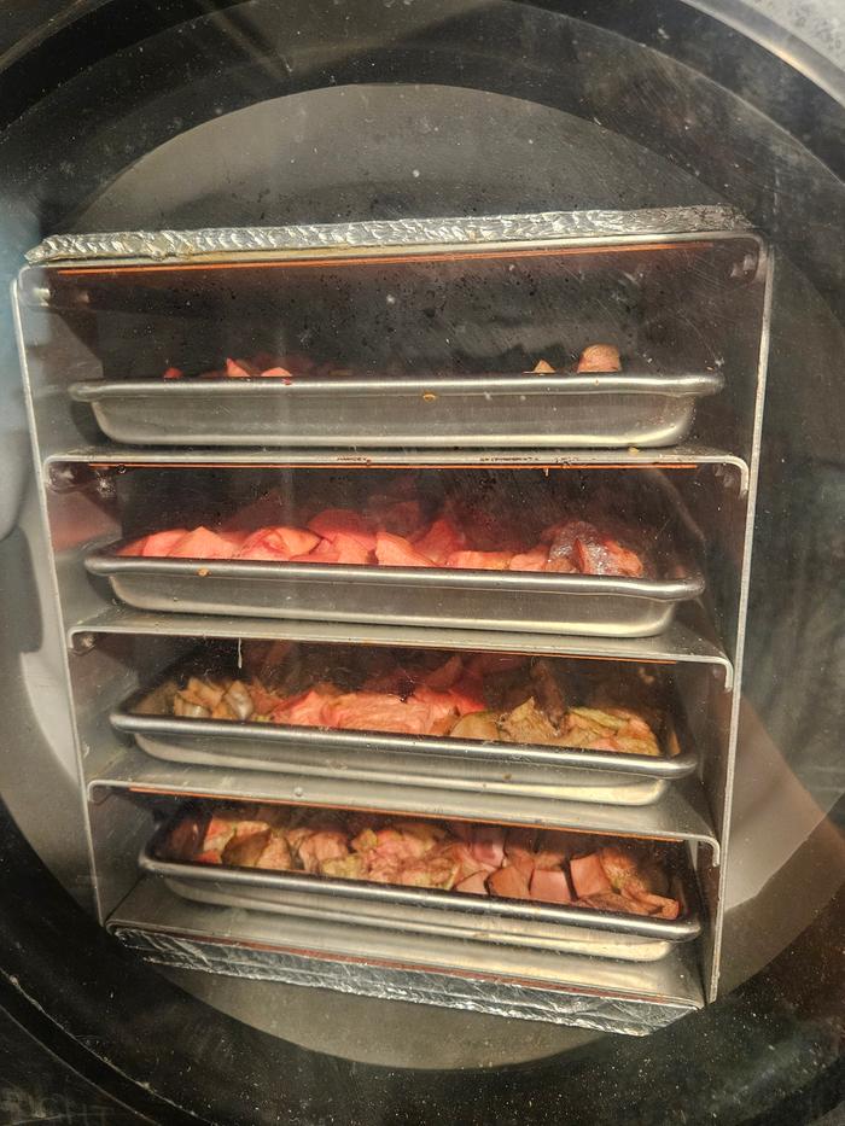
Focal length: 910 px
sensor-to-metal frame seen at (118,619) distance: 31 cm.
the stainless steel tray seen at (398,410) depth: 27 cm.
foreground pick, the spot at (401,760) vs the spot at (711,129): The spot at (711,129).
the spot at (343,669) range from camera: 33 cm.
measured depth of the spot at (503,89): 29 cm.
